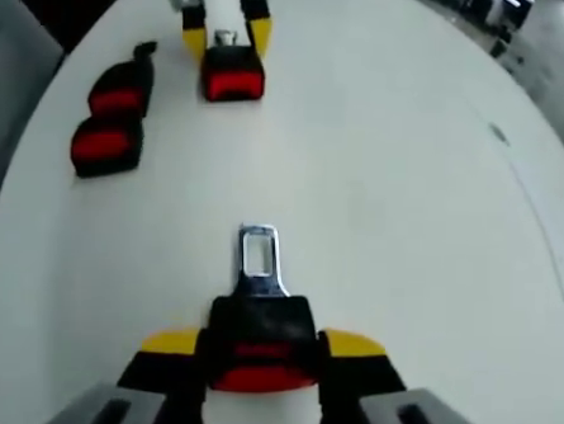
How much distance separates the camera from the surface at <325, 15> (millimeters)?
387 millimeters

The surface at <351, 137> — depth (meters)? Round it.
0.22 meters

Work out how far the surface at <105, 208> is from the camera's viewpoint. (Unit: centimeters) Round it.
15 centimeters

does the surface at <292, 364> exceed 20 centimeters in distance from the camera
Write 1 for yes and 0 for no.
0

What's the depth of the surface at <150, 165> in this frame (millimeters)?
172 millimeters

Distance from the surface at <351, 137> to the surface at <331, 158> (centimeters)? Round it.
4 centimeters

